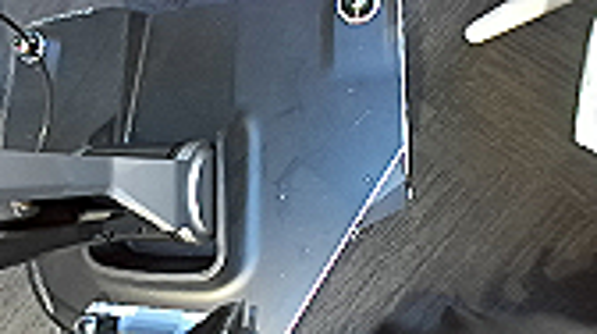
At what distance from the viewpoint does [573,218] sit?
0.600 m

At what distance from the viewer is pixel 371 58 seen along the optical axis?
42.5 centimetres

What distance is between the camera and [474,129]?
0.647m

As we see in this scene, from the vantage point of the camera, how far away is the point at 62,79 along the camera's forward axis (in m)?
0.523

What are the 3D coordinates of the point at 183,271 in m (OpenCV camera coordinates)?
(-0.142, 0.136, 0.411)

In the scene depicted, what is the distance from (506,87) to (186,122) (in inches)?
25.08

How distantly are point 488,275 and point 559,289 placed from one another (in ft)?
0.419

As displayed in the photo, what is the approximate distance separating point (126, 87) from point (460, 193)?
0.662 m

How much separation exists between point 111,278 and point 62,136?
0.820 ft

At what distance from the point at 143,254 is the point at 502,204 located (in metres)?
0.670

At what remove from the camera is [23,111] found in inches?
20.86

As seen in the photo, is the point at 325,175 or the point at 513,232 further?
the point at 513,232

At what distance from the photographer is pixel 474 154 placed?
0.644 m

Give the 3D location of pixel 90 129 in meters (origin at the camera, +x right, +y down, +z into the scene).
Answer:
(-0.319, -0.064, 0.495)

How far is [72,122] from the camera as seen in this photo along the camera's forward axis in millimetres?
504

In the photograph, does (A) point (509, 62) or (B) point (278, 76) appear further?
(A) point (509, 62)

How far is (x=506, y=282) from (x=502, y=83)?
0.405 meters

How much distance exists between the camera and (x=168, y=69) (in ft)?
1.645

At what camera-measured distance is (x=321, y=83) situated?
43.6cm

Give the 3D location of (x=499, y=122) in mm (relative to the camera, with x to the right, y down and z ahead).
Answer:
(432, -98, 638)

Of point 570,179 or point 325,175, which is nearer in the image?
point 325,175
